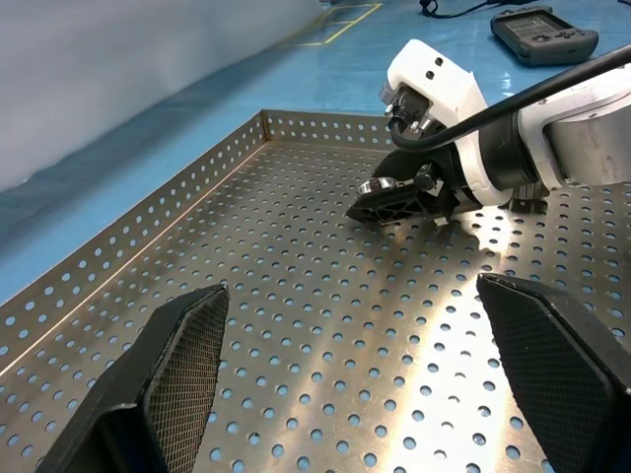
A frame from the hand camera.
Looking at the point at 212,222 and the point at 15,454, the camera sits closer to the point at 15,454.
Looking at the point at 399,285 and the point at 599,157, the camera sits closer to the point at 599,157.
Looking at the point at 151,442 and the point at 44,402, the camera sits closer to the point at 151,442.
